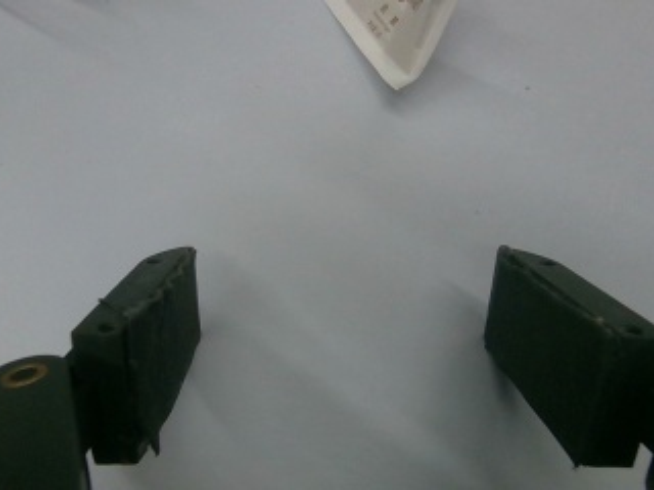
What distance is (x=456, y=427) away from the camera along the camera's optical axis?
0.339 feet

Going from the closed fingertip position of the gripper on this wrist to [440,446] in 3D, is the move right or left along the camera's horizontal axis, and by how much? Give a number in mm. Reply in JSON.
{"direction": "right", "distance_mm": 23}

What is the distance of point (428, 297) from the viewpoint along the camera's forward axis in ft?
0.372

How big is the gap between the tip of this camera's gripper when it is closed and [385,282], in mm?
13

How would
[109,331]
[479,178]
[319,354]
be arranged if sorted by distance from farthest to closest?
[479,178] → [319,354] → [109,331]

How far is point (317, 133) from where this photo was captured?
135 mm

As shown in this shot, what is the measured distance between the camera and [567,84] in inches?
5.89

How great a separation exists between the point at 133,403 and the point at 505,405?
8.3 centimetres

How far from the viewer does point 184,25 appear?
6.14 inches

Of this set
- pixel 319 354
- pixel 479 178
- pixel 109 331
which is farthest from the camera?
pixel 479 178

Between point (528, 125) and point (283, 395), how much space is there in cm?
10.9

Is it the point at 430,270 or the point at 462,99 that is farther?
the point at 462,99

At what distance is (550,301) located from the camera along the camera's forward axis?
0.076 metres

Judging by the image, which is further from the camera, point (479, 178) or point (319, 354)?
point (479, 178)

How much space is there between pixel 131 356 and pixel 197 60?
117mm

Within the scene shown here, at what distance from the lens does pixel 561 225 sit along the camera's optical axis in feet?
0.410

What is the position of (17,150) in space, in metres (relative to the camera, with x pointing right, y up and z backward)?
(-0.094, 0.029, -0.128)

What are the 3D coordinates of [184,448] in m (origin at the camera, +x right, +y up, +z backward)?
(-0.032, -0.046, -0.099)

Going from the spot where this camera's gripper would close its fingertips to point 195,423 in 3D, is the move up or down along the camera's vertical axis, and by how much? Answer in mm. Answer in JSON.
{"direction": "down", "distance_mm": 35}

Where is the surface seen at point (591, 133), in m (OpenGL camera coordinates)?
(0.081, 0.034, -0.140)

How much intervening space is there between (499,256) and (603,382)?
0.031 meters

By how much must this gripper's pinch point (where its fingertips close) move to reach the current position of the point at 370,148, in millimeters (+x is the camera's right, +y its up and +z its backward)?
(11, 35, -21)

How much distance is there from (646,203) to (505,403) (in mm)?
73

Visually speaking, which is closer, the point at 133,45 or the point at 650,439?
the point at 650,439

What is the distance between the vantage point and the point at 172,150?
0.131m

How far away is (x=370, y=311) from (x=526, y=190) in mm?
58

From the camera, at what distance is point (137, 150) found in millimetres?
130
